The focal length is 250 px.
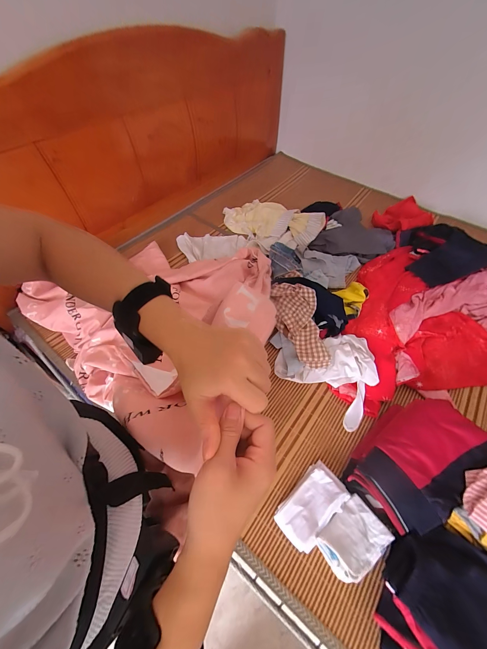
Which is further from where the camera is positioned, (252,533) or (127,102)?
(127,102)

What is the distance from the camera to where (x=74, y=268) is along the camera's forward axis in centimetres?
26.6

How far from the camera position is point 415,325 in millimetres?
846

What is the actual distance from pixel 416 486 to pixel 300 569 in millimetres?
321

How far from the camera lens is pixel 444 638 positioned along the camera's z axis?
451mm

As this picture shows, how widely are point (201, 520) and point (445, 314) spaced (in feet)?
3.446

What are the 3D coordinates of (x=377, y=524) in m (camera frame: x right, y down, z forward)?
(0.315, 0.470, 0.593)

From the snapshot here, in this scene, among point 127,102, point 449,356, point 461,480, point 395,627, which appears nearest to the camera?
point 395,627

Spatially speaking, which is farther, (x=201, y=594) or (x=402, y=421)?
(x=402, y=421)

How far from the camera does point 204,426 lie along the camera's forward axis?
21.2cm

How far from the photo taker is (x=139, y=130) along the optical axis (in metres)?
1.043

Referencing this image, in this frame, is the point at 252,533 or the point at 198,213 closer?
the point at 252,533

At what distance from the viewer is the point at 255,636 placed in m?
0.838

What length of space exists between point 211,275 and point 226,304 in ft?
2.456

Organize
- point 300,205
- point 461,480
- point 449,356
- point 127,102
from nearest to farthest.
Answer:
point 461,480 → point 449,356 → point 127,102 → point 300,205

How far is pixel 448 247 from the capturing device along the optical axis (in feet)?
3.489

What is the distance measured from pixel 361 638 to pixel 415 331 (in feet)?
2.549

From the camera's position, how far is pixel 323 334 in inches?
34.34

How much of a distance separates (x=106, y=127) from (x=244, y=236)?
2.241ft

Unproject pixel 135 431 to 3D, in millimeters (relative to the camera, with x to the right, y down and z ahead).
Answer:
(-176, 175, 411)

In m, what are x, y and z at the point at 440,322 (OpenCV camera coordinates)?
(0.681, -0.006, 0.873)

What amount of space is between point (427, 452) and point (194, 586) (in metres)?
0.600

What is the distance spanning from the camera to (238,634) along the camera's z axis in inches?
32.95
